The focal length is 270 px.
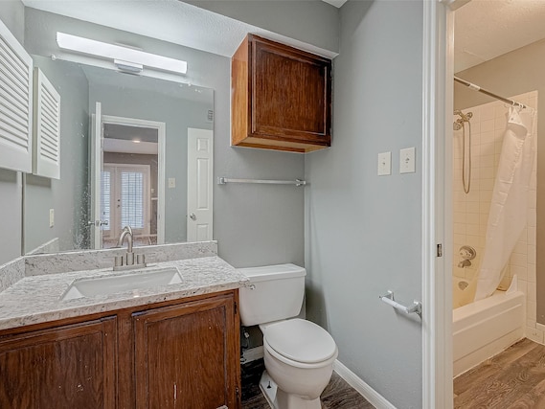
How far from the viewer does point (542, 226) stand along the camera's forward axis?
2121 millimetres

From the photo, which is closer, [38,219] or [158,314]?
[158,314]

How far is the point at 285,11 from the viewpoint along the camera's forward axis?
5.23ft

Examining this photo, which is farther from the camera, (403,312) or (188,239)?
(188,239)

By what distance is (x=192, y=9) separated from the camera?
1381mm

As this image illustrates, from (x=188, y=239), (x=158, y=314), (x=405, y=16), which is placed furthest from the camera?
(x=188, y=239)

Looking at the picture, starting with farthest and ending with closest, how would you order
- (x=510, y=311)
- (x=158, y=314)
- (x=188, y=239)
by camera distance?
1. (x=510, y=311)
2. (x=188, y=239)
3. (x=158, y=314)

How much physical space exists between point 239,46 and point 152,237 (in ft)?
4.25

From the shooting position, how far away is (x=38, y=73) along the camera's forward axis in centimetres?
133

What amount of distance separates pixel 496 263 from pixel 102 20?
10.3 feet

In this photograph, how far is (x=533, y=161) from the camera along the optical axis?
2.13m

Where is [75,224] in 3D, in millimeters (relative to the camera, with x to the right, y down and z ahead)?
(-1077, 109, 1462)

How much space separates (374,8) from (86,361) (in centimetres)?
218

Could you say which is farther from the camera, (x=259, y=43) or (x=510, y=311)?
(x=510, y=311)

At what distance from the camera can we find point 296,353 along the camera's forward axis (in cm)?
135

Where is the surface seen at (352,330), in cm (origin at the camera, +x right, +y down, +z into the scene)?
(51, 79, 170)

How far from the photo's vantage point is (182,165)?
172 centimetres

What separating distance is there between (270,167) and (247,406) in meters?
1.50

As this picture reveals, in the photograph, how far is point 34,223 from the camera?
4.44ft

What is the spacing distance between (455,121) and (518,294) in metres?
1.53

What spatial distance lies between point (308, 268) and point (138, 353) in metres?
1.32

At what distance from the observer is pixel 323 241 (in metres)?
1.96

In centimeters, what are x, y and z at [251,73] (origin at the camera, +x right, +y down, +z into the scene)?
(-12, -77, 158)
